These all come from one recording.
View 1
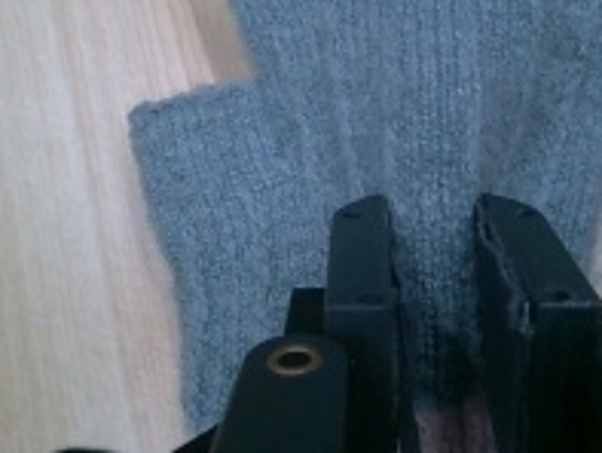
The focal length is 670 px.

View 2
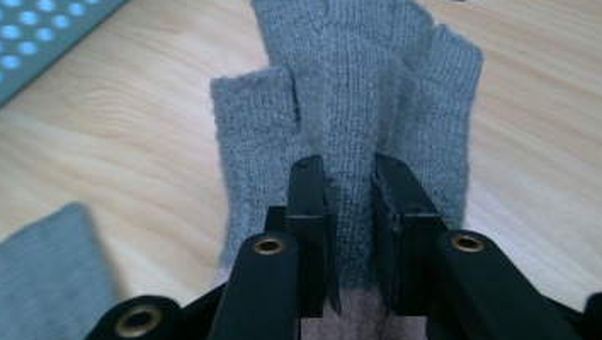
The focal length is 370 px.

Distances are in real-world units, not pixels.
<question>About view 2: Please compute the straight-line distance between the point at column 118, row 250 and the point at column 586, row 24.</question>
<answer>365 mm</answer>
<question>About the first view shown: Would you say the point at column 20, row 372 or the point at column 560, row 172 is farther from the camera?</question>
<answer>the point at column 20, row 372</answer>
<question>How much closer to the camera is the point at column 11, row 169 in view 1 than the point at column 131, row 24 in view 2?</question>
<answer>149 mm</answer>
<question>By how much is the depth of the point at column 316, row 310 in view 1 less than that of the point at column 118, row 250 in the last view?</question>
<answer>137 mm</answer>
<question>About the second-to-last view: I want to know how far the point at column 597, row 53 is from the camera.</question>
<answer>99 mm</answer>
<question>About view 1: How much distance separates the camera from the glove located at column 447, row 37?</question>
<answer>98 mm</answer>
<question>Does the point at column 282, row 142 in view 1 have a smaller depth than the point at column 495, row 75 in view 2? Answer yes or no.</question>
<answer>yes</answer>
